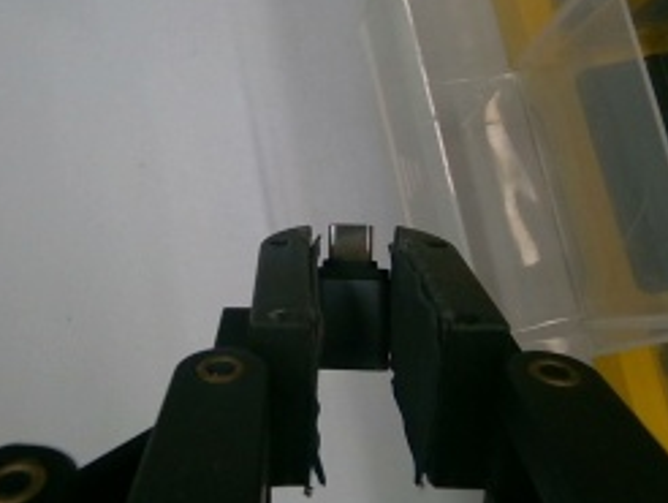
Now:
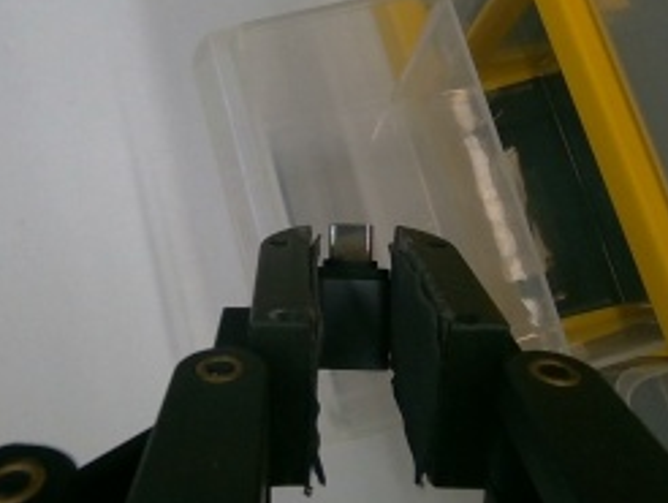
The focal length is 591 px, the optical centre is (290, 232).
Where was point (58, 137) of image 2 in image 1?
[177, 83]
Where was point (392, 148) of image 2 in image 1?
[500, 116]
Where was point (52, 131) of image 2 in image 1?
[172, 78]
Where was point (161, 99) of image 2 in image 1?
[278, 53]
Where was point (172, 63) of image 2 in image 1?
[290, 19]
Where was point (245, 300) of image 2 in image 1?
hidden
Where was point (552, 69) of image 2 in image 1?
out of view
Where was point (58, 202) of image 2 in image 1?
[175, 147]
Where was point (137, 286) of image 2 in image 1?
[248, 233]
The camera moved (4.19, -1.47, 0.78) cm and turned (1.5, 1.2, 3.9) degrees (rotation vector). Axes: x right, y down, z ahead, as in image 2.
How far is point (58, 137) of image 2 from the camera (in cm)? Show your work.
In image 1: (177, 83)
Lens distortion: small
Corrected for the turn = (177, 83) rotated by (-1.5, -1.2, -3.9) degrees = (155, 107)
Shift in x = 155 - 58 = 97 px
Pixels from centre = 155 - 290 = -135 px
Depth = (focal length * move right - pixels from centre * move ahead) / shift = (591 * 4.19 - (-135) * 0.78) / 97 = (2476.29 - (-105.3)) / 97 = 2581.59 / 97 = 26.6 cm
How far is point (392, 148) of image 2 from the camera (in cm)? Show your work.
In image 1: (500, 116)
Lens distortion: small
Corrected for the turn = (500, 116) rotated by (-1.5, -1.2, -3.9) degrees = (477, 119)
Shift in x = 477 - 392 = 85 px
Pixels from centre = 477 - 290 = 187 px
Depth = (focal length * move right - pixels from centre * move ahead) / shift = (591 * 4.19 - 187 * 0.78) / 85 = (2476.29 - 145.86) / 85 = 2330.43 / 85 = 27.4 cm
